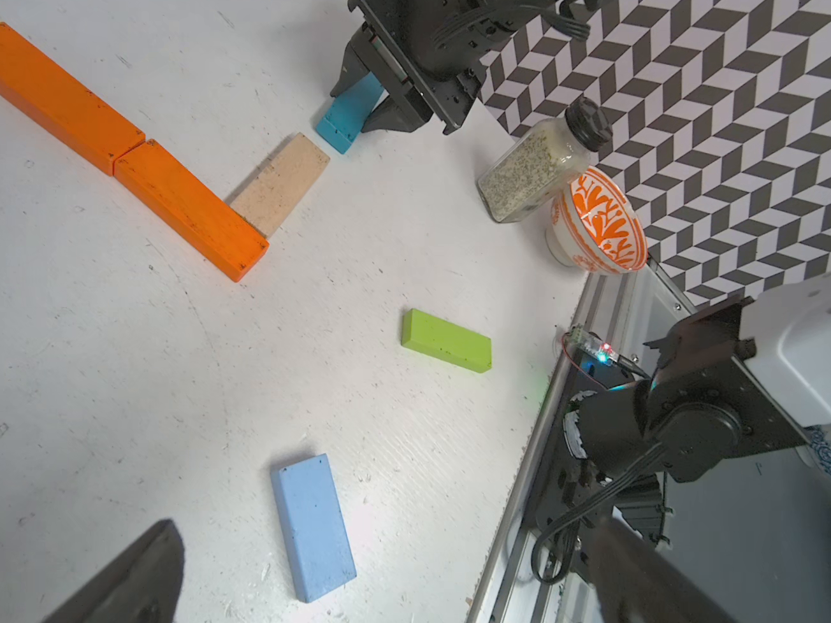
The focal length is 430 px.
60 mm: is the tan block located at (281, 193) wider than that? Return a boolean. False
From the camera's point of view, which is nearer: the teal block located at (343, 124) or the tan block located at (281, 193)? The tan block
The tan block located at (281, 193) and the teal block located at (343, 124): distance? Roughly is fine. ~9 cm
